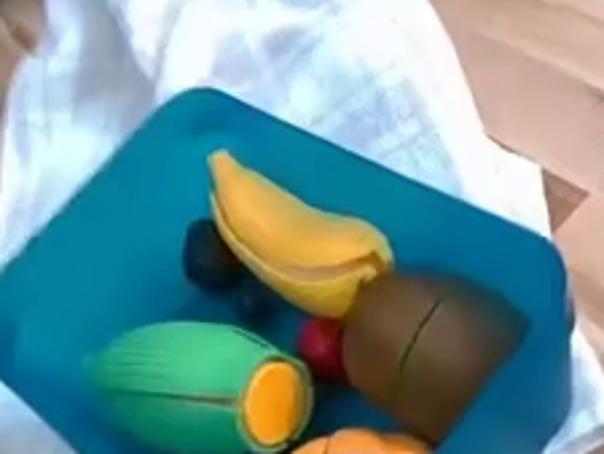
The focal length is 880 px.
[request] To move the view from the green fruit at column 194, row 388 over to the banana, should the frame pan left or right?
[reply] right
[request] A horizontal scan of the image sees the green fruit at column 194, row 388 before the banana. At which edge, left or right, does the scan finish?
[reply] right
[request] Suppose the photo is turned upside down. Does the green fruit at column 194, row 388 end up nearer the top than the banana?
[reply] yes
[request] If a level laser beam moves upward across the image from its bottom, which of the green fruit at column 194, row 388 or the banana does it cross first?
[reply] the green fruit
